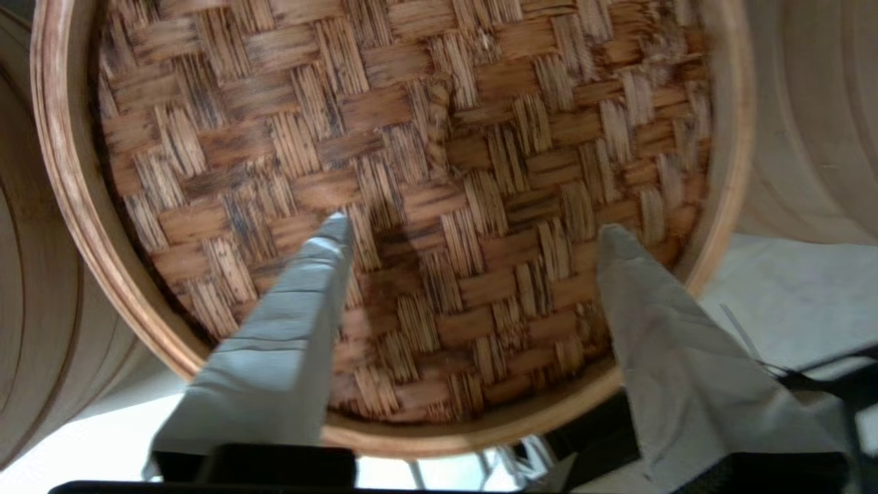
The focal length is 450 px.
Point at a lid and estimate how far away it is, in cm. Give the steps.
Position in the image: (424, 171)
Edges: (123, 216), (700, 216)
Span in pixels = 700 - 123 = 577 px
Real span ≈ 24.0 cm
Distance = focal length * real span / span in pixels = 450 * 24.0 / 577 = 18.7 cm
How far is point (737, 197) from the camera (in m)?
0.193
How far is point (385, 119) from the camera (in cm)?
17.1
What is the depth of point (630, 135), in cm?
19.0
